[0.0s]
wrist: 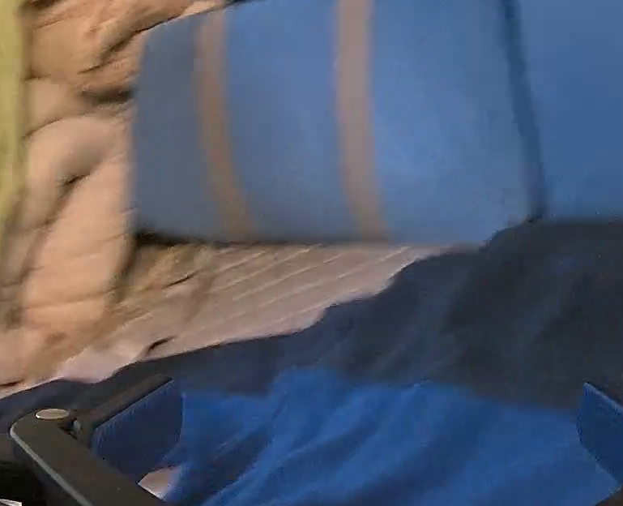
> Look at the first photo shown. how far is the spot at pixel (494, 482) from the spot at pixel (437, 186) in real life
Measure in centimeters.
36.6
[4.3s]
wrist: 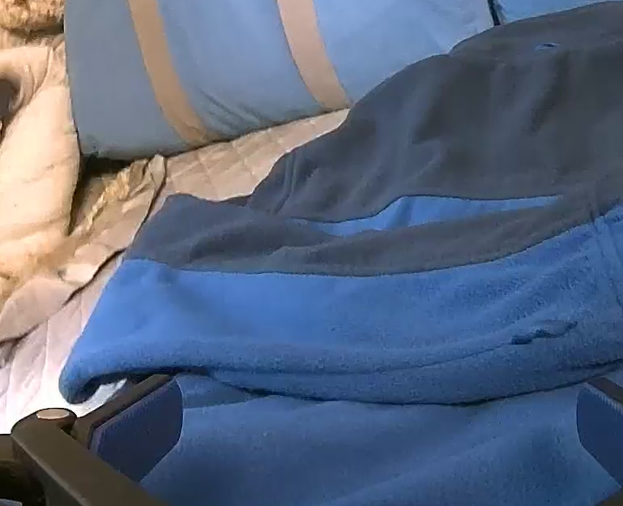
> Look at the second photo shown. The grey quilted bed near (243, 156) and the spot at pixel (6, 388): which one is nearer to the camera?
spot at pixel (6, 388)
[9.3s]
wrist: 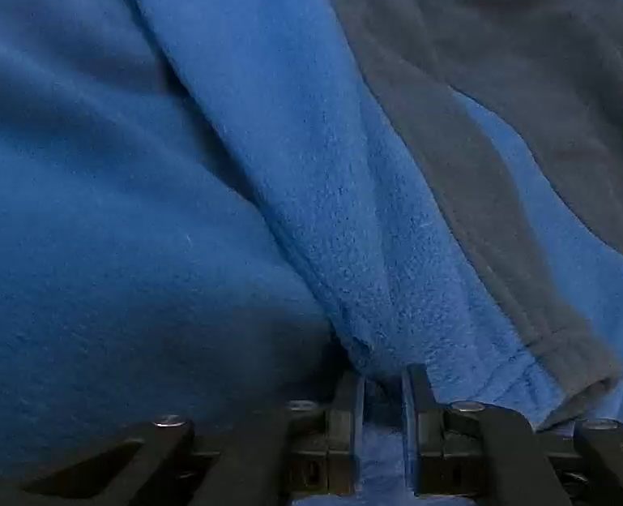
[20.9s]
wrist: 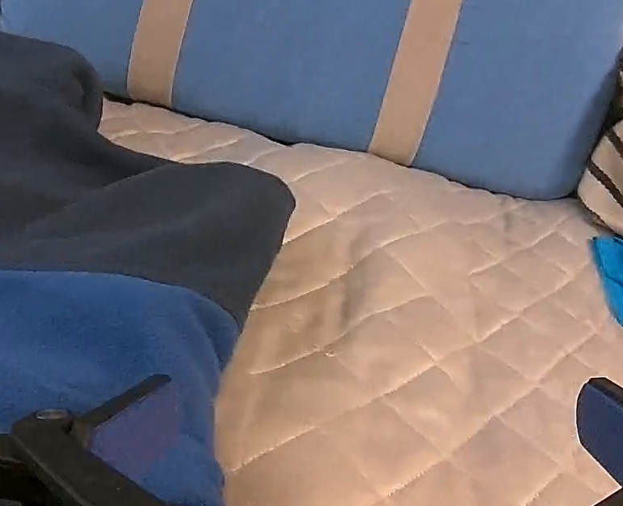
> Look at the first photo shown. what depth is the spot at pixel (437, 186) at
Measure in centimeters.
66.2
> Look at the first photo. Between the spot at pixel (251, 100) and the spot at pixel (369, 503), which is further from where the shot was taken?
spot at pixel (251, 100)
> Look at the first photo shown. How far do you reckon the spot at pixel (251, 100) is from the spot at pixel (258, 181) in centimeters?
10.3
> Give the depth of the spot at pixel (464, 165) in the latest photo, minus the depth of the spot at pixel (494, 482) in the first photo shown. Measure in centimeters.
14.9
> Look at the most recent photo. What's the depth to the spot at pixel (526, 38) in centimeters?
48.1
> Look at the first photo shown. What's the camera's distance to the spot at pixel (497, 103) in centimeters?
62.1
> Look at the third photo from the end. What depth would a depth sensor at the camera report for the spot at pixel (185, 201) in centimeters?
50.0
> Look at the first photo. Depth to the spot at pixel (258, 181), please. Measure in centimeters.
78.0
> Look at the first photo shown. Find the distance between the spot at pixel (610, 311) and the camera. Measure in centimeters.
44.2
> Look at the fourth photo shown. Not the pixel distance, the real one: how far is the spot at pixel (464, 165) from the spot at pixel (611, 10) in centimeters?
20.3
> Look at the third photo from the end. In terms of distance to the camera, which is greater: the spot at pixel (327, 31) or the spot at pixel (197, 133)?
spot at pixel (197, 133)
